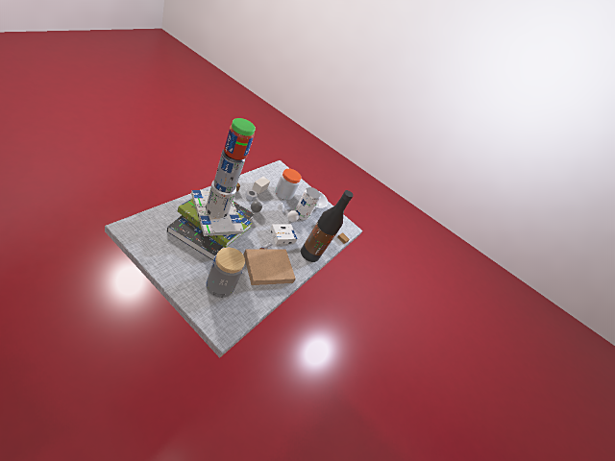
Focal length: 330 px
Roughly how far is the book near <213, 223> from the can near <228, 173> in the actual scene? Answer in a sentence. In the real scene, the book near <213, 223> and the can near <228, 173> are separated by 187 millimeters, point to point.
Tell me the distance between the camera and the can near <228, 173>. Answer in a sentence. The estimated depth of the can near <228, 173> from the camera is 931 millimeters.
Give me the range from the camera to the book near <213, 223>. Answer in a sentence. Relative to the camera, the book near <213, 223> sits at a depth of 1037 millimeters.
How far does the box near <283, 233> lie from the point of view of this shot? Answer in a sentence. The distance from the camera to the box near <283, 233> is 1183 millimeters.
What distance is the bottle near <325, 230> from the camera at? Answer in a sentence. The distance from the camera to the bottle near <325, 230> is 1072 millimeters.
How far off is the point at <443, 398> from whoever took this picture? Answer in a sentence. The depth at the point at <443, 398> is 2011 millimeters.
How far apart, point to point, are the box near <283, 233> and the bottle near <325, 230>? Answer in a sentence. The estimated distance from the bottle near <325, 230> to the box near <283, 233> is 179 millimeters.
